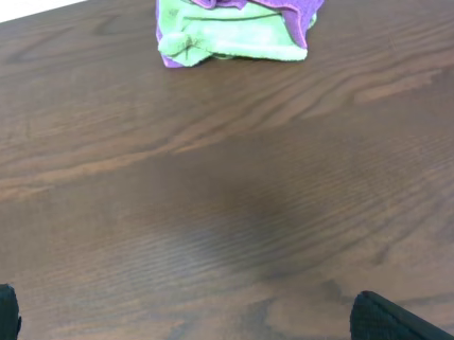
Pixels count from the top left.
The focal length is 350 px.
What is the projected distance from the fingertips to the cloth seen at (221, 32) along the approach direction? Approximately 38.2 centimeters.
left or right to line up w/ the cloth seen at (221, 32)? The cloth seen at (221, 32)? right.
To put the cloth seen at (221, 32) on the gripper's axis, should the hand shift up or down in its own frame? Shift up.
